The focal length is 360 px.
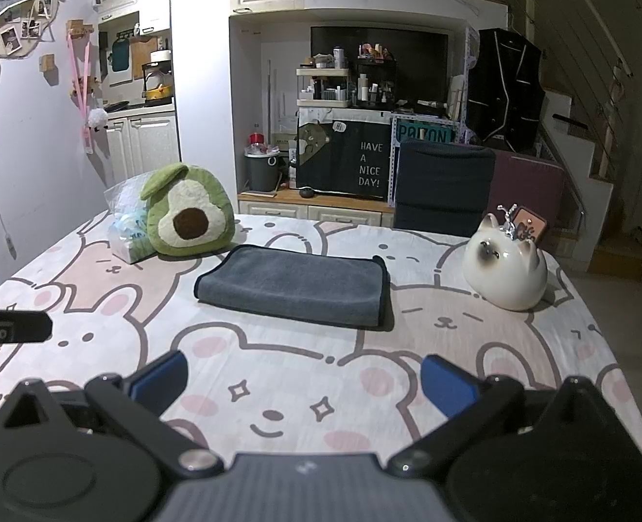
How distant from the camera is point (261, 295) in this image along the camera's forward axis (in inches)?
21.45

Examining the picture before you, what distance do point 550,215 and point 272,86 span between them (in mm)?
2126

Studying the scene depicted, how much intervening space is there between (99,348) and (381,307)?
0.42 meters

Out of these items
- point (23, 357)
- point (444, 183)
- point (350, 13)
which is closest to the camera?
point (23, 357)

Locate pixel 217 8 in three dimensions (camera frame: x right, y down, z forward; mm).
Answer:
(-634, -1614, 1818)

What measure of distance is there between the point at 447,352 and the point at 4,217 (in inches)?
48.59

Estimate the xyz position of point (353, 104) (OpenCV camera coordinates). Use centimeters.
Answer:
(21.7, -101.2, 218.4)

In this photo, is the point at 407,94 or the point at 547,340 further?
the point at 407,94

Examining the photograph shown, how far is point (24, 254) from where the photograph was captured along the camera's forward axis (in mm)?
895

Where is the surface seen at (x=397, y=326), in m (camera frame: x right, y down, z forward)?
(0.114, 0.097, 0.527)

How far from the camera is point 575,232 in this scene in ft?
6.81

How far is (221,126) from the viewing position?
2.25 m

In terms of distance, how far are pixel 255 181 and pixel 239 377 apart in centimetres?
220.6

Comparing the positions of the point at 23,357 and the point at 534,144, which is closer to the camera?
the point at 23,357

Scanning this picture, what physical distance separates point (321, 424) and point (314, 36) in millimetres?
2559

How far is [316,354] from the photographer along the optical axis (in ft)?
1.55

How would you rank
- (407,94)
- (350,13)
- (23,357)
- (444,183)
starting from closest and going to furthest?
(23,357) < (444,183) < (350,13) < (407,94)

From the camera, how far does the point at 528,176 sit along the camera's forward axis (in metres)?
1.77

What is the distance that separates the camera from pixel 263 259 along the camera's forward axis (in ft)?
2.20

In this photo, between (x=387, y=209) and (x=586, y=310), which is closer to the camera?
(x=586, y=310)

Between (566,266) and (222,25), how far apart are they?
112.63 inches

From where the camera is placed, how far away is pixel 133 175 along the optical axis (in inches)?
101.81

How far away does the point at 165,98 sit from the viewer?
2267 mm
